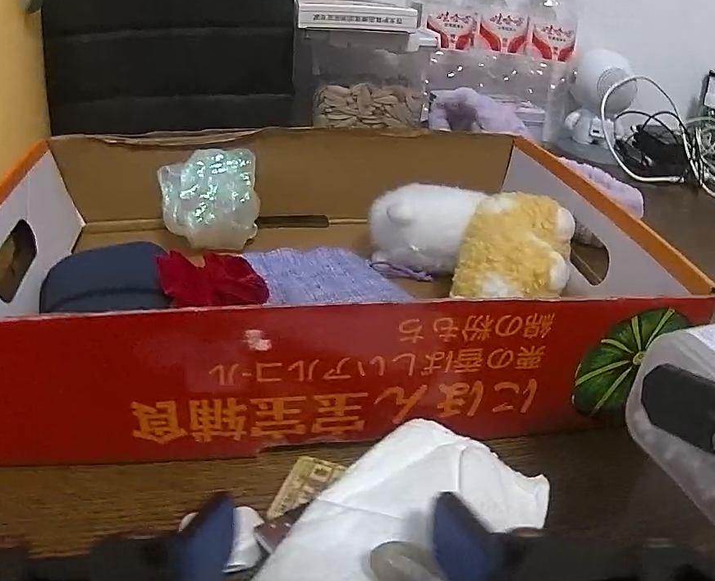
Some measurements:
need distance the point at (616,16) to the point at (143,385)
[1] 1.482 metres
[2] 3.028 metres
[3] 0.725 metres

[3] 0.725 metres

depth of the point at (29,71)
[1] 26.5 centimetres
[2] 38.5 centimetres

[2] 38.5 centimetres

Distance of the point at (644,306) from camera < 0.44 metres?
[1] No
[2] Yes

[2] Yes

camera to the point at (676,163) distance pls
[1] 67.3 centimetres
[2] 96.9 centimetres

[1] 67.3 centimetres

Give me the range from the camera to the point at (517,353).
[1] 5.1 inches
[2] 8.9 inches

[2] 8.9 inches

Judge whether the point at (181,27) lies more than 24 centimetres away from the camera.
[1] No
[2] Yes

[2] Yes

